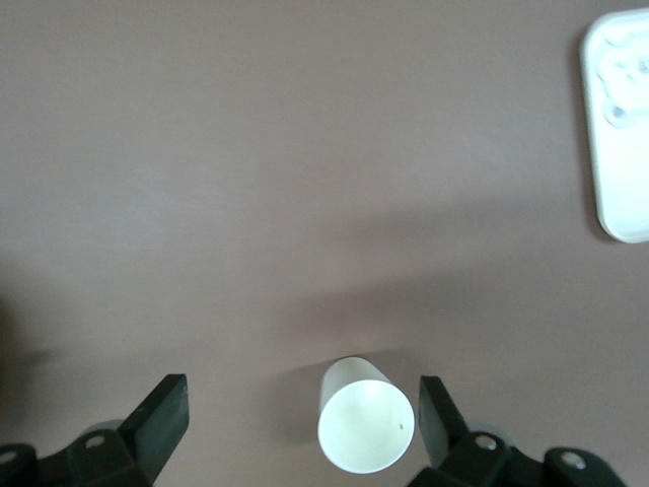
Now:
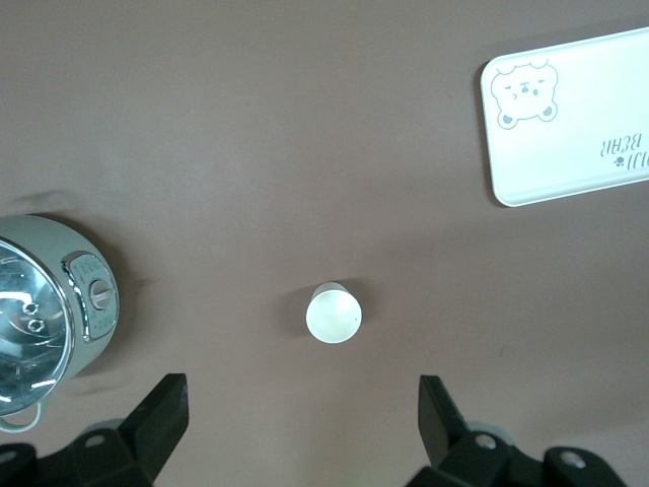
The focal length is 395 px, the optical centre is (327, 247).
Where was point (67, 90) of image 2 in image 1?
out of view
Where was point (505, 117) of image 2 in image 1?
[615, 108]
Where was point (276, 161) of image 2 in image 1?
[270, 163]
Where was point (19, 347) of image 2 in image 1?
out of view
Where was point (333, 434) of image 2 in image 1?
out of view
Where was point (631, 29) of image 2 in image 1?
out of view
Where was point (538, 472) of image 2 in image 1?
on the gripper
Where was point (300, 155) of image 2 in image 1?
[309, 155]
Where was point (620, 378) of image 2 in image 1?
out of view
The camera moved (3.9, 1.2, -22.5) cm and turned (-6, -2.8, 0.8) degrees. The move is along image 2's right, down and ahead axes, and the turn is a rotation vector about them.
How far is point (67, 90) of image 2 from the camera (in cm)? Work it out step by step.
Match in image 1: out of view, so can't triangulate
Depth by eye ≈ 55.6 cm
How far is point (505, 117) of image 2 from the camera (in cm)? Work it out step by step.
Match in image 1: (615, 108)
Lens distortion: small
Without the rotation = (615, 108) rotated by (6, 2.8, -0.8) degrees = (658, 48)
Shift in x = 658 − 505 = 153 px
Pixels from centre = 658 − 327 = 331 px
Depth = (focal length × move right − pixels from centre × move ahead) / shift = (395 × 3.9 − 331 × (-22.5)) / 153 = (1540.5 − (-7447.5)) / 153 = 8988 / 153 = 58.7 cm
